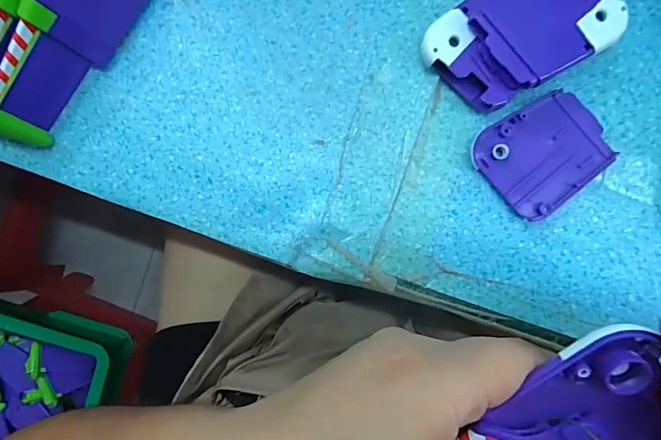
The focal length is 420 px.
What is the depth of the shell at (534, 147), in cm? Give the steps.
Edges: (495, 191), (589, 111)
True span: about 6.3 cm
Span in the image = sqrt((589 - 495)^2 + (191 - 111)^2) = 123 px
Depth = focal length * true span / span in the image = 420 * 6.3 / 123 = 21.5 cm
